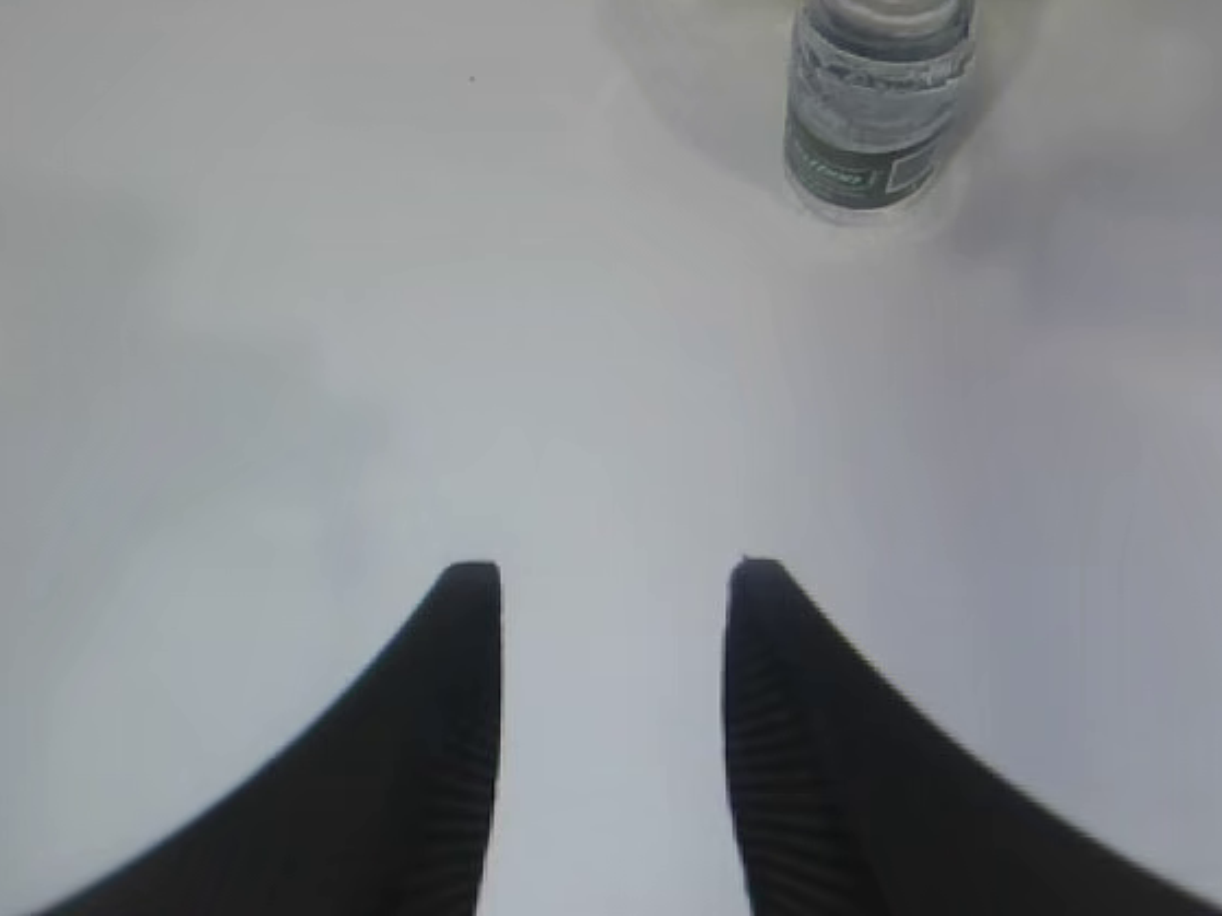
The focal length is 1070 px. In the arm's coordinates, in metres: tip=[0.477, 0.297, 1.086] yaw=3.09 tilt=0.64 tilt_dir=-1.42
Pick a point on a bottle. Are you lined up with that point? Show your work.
Bottle: at (884, 25)
Going straight down, the gripper lands at: (715, 642)
Offset right in the picture ~ 0.057 m
Offset up in the picture ~ 0.173 m
Picture right, in the arm's axes = (cos(yaw), sin(yaw)) = (cos(3.09), sin(3.09)) = (-0.999, 0.052)
Picture up, in the arm's axes = (-sin(yaw), cos(yaw)) = (-0.052, -0.999)
Move = offset right * picture right + offset up * picture up = 0.057 * (-0.999, 0.052) + 0.173 * (-0.052, -0.999) = (-0.066, -0.170) m
New position = tip + move = (0.477, 0.297) + (-0.066, -0.170) = (0.411, 0.127) m
Length of the move = sqrt((-0.066)**2 + (-0.170)**2) = 0.182 m
Lined up (within 0.02 m)? 0.182 >= 0.02, so no
